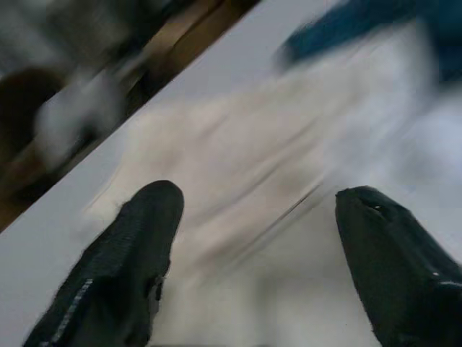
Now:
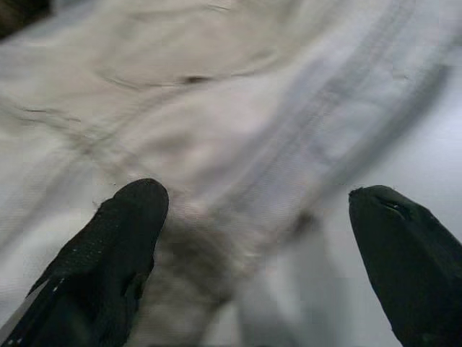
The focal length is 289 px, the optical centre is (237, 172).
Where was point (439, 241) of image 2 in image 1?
on the gripper
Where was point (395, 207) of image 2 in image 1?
on the gripper
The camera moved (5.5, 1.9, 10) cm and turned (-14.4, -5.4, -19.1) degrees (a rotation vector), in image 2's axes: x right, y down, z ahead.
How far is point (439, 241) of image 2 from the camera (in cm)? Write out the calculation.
In image 1: it moves with the camera, so can't triangulate
Depth by eye ≈ 6.5 cm
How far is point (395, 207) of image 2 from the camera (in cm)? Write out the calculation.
In image 1: it moves with the camera, so can't triangulate
Depth by eye ≈ 7.6 cm
